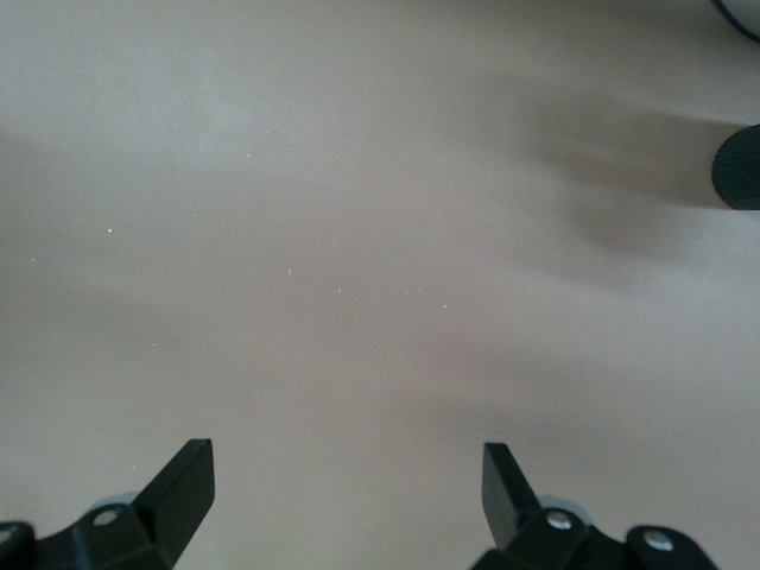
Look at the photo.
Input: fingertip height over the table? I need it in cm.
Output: About 39.6 cm
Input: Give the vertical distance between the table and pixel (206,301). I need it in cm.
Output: About 0.0 cm
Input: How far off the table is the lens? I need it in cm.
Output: About 54.8 cm
